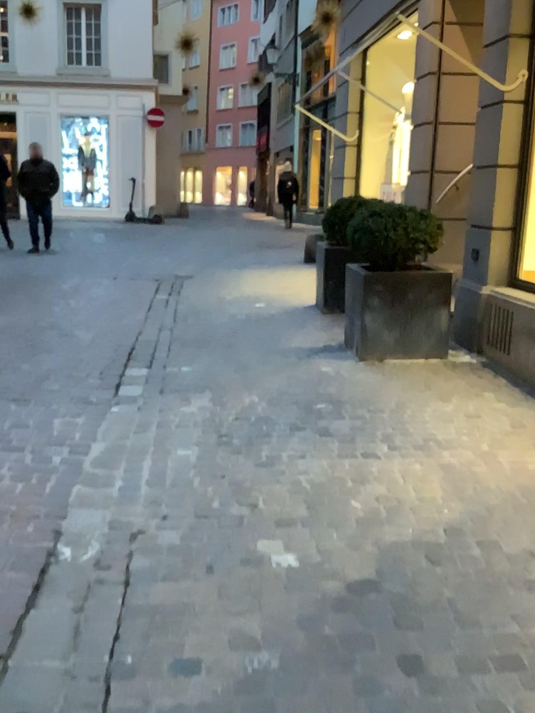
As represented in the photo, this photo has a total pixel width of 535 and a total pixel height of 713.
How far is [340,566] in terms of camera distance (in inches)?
106

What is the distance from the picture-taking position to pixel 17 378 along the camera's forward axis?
15.7 ft

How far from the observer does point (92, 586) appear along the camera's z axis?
2536 mm

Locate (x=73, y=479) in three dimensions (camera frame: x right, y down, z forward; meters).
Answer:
(-0.79, 0.50, 3.37)

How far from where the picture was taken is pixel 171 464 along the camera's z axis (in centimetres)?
359

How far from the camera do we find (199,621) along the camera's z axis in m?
2.34

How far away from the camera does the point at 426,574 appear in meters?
2.64

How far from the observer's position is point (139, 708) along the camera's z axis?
1962 mm

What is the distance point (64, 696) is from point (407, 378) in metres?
3.33

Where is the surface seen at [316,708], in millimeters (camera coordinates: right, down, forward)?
(116, 828, 1977)

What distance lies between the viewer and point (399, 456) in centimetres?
371

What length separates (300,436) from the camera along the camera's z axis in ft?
13.0

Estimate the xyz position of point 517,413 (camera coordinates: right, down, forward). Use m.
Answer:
(1.29, 0.29, 4.39)
